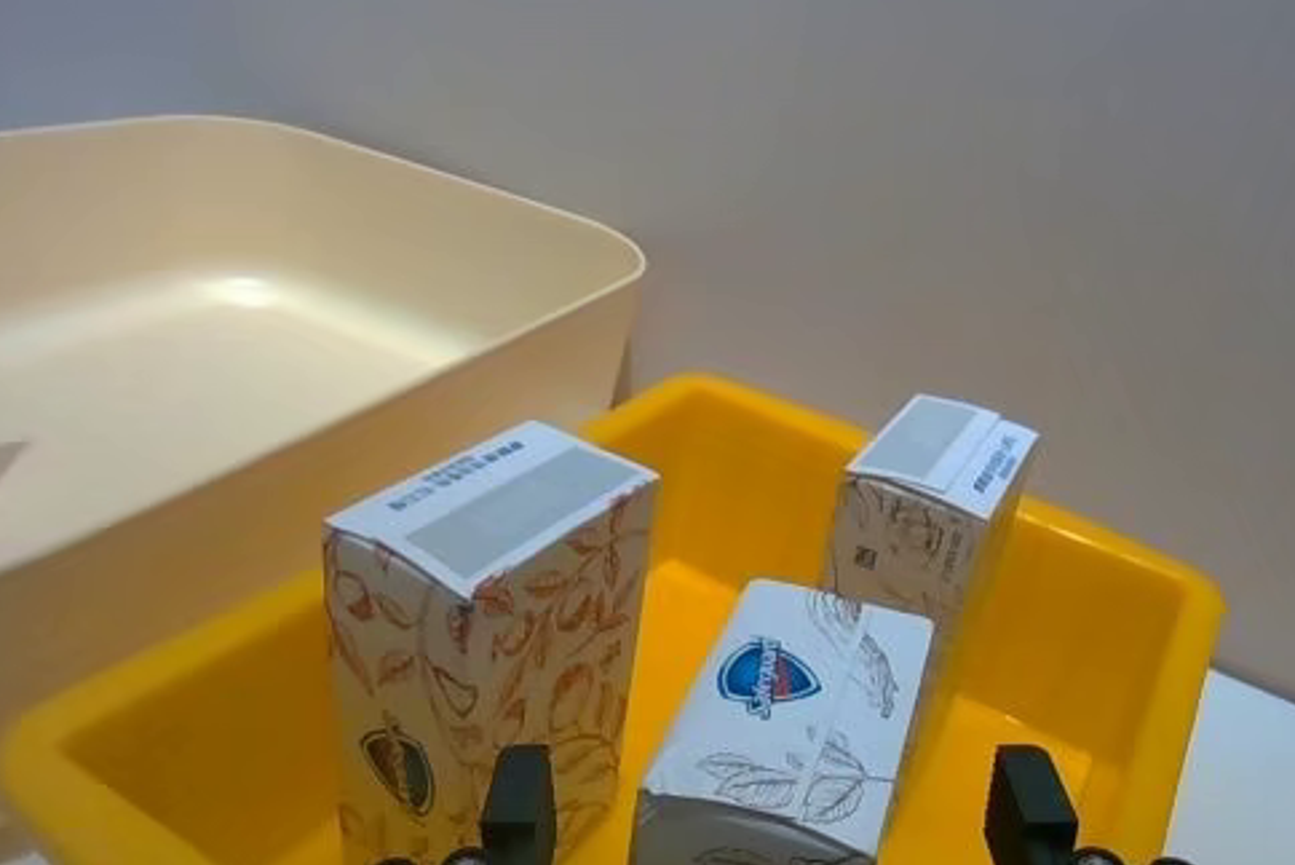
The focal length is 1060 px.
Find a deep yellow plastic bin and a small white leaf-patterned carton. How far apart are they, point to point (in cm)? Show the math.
Deep yellow plastic bin: pixel (175, 783), depth ≈ 20.1 cm
Small white leaf-patterned carton: pixel (482, 582), depth ≈ 17.8 cm
Offset across the image ≈ 7.6 cm
Depth offset = 20.1 − 17.8 = 2.3 cm
Distance = √(offset across the image² + depth offset²) = √(7.6² + 2.3²) = 7.9 cm
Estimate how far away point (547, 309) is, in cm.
45.6
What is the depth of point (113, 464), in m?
0.374
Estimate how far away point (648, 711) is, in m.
0.312
